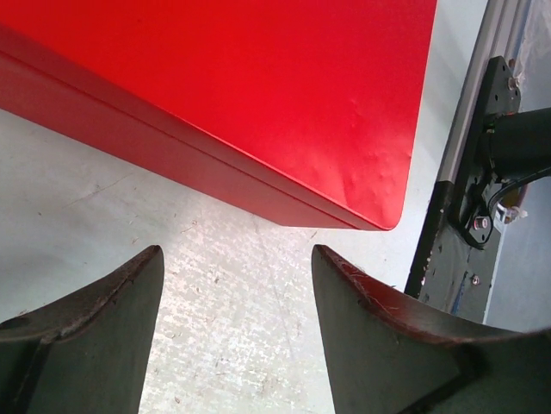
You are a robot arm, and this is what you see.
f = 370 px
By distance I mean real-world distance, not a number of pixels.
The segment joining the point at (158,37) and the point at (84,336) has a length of 7.8 cm.
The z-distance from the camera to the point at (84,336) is 7.1 cm.
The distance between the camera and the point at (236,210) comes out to 20.1 cm.
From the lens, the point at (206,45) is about 10.9 cm away.
